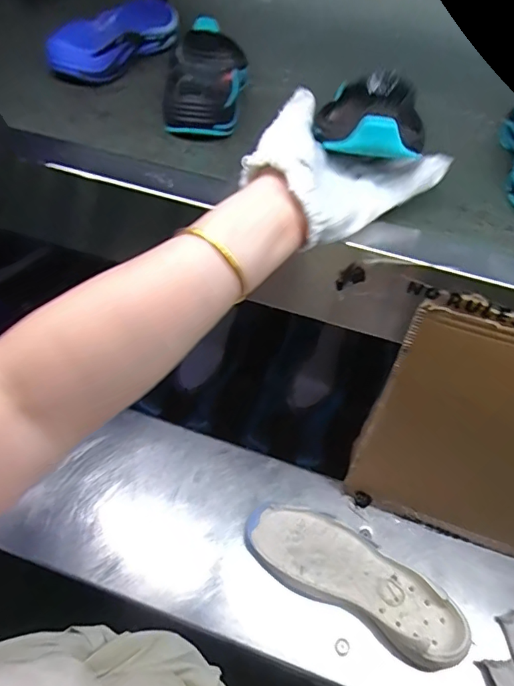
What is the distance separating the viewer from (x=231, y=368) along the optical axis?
83.7 centimetres

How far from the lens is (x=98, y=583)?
59.8 centimetres

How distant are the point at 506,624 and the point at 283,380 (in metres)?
0.46

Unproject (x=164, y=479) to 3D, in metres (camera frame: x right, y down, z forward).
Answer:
(-0.132, 0.196, 0.677)

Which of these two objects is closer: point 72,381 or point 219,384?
point 72,381

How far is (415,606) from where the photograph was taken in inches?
22.82

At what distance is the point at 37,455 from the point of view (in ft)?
0.81

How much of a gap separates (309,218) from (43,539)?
1.814 feet

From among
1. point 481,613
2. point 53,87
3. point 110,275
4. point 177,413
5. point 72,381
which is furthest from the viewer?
point 177,413

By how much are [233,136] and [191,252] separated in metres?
0.22

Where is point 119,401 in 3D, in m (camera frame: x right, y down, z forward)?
(-0.086, 0.037, 0.295)

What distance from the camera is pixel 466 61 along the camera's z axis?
0.64 m

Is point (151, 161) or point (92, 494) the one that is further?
point (92, 494)

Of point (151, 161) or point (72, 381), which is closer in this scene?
point (72, 381)

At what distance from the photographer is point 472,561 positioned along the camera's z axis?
2.077ft

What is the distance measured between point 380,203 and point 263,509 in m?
0.44

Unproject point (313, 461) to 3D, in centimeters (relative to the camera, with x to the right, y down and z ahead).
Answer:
(9.0, 18.7, 74.4)

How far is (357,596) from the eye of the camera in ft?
1.93

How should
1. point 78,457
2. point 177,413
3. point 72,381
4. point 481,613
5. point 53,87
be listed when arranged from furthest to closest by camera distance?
1. point 177,413
2. point 78,457
3. point 481,613
4. point 53,87
5. point 72,381

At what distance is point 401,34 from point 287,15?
0.540ft

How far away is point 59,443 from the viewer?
0.869 ft

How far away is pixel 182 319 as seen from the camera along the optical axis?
0.994 feet

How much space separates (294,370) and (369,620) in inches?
15.45
